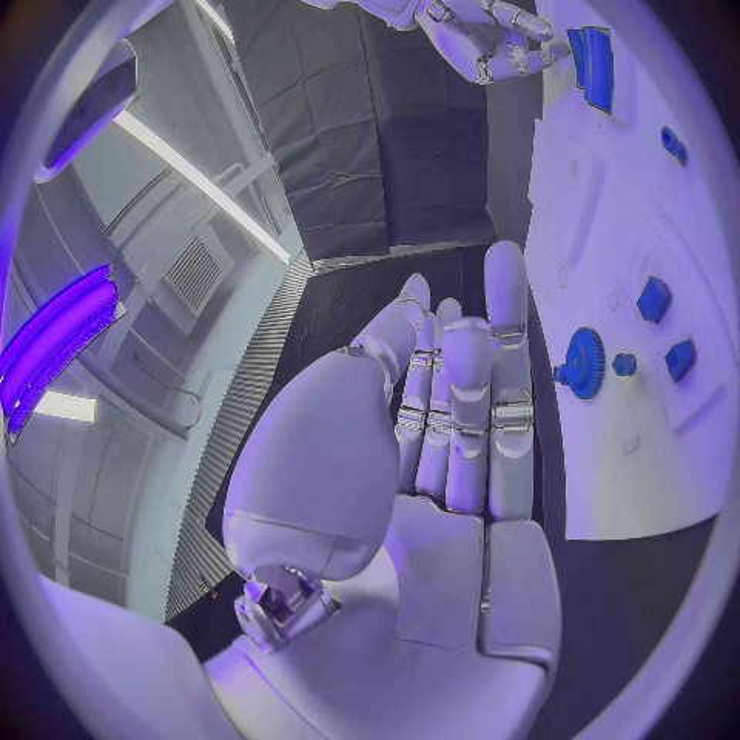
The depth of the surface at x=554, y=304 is 0.23 metres.
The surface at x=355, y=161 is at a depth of 0.92 metres.
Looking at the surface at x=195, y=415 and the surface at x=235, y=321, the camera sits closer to the surface at x=195, y=415.
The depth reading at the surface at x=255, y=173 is 1.81 metres.
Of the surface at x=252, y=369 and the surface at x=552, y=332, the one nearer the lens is the surface at x=552, y=332.
